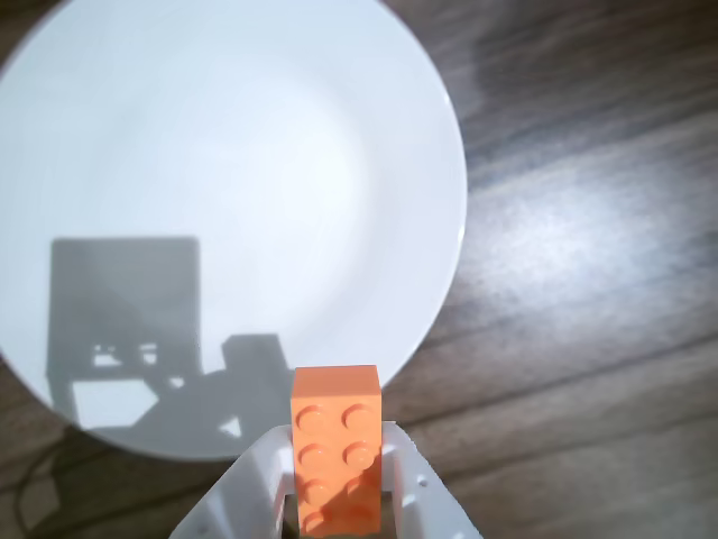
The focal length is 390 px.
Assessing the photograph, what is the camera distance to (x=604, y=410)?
156 mm

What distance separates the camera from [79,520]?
169 millimetres

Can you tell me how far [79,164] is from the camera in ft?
0.546

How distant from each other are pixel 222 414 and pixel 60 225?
10.3cm

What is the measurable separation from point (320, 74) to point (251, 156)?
4.3 cm

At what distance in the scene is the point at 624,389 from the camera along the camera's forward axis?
156 millimetres

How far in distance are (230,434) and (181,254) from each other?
7.7 centimetres

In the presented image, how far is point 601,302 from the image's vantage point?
0.517 ft

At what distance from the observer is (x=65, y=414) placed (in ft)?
0.461

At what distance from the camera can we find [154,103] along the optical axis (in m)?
0.170

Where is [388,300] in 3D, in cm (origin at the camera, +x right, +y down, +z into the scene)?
(2.3, 0.2, 14.5)

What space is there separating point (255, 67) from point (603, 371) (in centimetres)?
18.9

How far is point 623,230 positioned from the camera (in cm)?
15.8

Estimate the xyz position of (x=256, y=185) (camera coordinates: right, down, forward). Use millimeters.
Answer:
(-30, -46, 165)

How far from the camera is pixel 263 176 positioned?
165 millimetres

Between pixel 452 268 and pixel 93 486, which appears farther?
pixel 93 486

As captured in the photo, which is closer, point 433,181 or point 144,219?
point 433,181

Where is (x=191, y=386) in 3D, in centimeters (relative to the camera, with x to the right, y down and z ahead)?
(-5.2, 3.5, 14.8)

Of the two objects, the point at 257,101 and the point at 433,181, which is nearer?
the point at 433,181

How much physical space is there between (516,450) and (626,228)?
0.100 m

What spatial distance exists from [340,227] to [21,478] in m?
0.179
